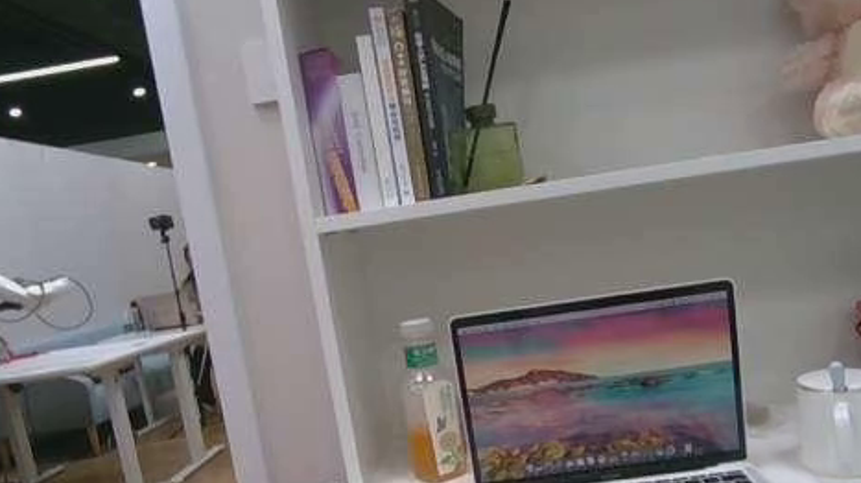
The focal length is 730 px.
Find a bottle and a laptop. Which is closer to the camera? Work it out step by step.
Bottle: at (432, 402), depth ≈ 89.1 cm
Laptop: at (603, 402), depth ≈ 78.3 cm
Compare the depths: 78.3 < 89.1
Closer: laptop
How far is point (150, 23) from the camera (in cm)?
105.6
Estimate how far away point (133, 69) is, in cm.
564.5
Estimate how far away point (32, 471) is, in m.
3.975
